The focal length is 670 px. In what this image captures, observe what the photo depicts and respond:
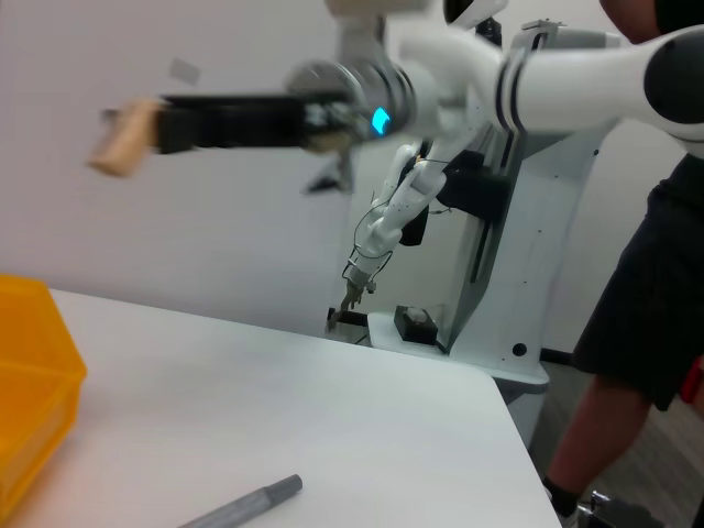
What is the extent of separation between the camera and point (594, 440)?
1.501m

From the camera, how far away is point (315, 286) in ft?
2.625

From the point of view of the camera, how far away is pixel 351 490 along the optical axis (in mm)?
502

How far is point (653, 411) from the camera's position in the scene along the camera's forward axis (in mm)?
2832

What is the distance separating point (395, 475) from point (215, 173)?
401 millimetres

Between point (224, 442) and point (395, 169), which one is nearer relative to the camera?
point (224, 442)

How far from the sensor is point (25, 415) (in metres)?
0.469

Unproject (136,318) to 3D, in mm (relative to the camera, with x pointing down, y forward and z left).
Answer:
(56, 730, 225)

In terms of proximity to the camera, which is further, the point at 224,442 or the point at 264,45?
the point at 264,45

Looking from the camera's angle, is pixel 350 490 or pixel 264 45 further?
pixel 264 45

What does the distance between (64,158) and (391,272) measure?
212.4cm

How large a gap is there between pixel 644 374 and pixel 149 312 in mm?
1067

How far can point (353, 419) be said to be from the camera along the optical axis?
0.605 metres

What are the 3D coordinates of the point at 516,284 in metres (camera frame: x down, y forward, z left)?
(0.053, 2.056, -0.525)

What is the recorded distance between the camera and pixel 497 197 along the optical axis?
1999 millimetres

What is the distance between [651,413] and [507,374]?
104.5 cm

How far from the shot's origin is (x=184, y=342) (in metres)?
0.693
